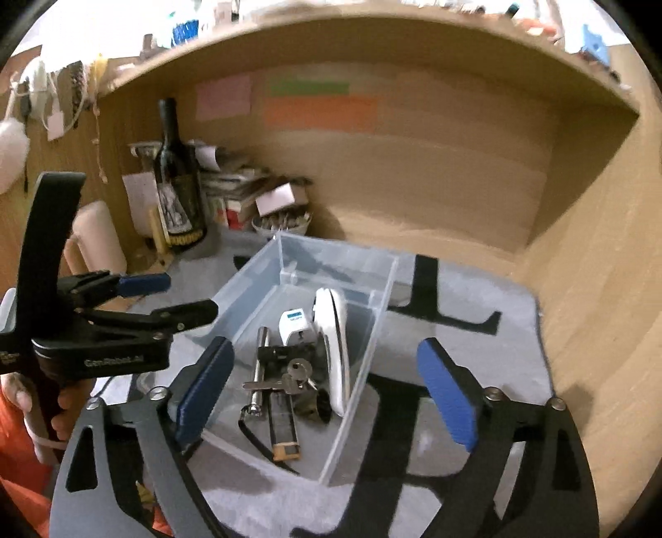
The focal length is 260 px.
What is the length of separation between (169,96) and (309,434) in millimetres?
687

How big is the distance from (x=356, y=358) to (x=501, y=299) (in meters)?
0.247

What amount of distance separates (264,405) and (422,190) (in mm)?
393

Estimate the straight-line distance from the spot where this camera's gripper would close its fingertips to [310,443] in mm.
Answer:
128

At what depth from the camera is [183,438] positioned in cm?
5.8

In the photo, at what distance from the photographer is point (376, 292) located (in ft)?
1.071

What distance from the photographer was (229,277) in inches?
14.53

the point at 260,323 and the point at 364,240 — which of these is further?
the point at 364,240

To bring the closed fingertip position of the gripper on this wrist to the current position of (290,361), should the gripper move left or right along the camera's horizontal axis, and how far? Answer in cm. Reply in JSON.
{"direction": "left", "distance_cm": 3.5}

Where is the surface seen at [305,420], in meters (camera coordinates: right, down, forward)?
(-0.017, 0.134, 0.207)

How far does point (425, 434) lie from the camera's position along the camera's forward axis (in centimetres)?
19.1

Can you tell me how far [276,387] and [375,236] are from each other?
341 mm

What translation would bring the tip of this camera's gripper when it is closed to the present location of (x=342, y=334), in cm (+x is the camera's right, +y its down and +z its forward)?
(1.7, 2.4, 12.3)

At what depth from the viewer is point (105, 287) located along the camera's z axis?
0.147 metres

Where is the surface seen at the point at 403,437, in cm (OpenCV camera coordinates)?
(7.2, 14.9, 19.2)

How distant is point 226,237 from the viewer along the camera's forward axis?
0.425m

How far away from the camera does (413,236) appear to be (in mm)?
448

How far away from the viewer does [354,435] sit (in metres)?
0.195

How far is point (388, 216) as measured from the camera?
1.456 feet

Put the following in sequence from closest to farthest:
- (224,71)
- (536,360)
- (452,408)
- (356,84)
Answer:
(452,408), (536,360), (356,84), (224,71)

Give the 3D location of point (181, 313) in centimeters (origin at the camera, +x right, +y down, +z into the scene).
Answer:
(-9.2, 2.5, 14.4)

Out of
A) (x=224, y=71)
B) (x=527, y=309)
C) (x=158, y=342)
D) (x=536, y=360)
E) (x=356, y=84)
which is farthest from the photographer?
(x=224, y=71)

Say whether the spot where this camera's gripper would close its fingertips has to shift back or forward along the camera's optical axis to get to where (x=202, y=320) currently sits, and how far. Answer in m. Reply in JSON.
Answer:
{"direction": "forward", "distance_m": 0.032}

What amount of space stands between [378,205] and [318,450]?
1.277ft

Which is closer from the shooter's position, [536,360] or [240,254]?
[536,360]

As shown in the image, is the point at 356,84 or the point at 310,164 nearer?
the point at 356,84

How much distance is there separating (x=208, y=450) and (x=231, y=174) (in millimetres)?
398
